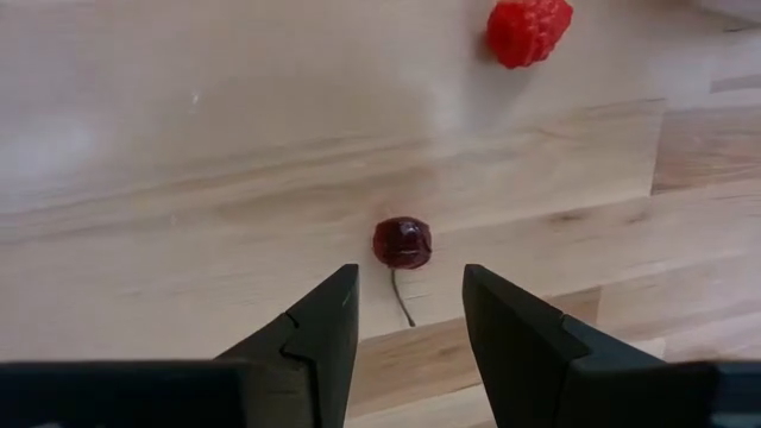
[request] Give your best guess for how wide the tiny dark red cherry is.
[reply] Approx. 22 millimetres
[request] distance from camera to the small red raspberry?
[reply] Approx. 119 millimetres
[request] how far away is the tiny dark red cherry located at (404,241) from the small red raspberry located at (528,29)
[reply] Approx. 79 millimetres
